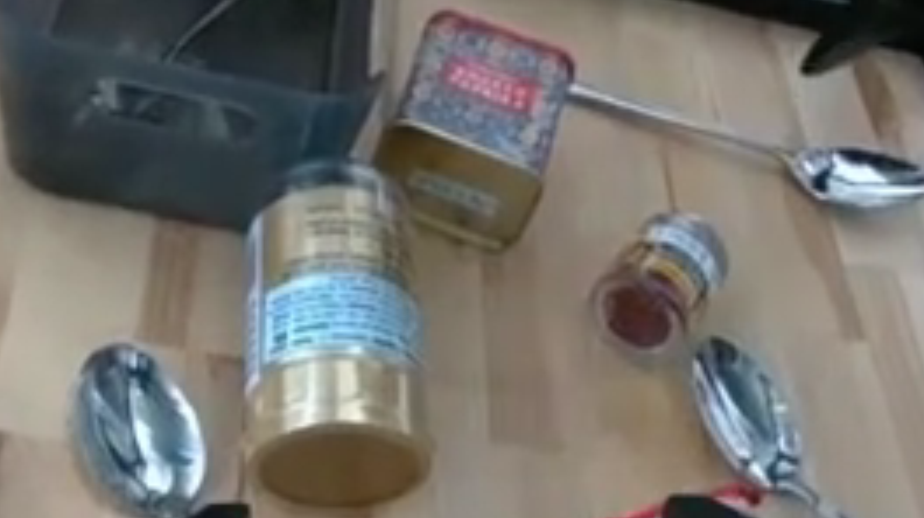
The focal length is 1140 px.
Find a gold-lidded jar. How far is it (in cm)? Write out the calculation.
Pixel: (334, 320)
Edges: (337, 162), (337, 505)
Span in pixels = 505 - 162 = 343 px
True span ~ 11.7 cm
Depth = focal length * true span / span in pixels = 1140 * 11.7 / 343 = 38.9 cm
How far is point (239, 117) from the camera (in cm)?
38.4
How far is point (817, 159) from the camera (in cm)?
54.6
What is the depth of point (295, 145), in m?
0.390
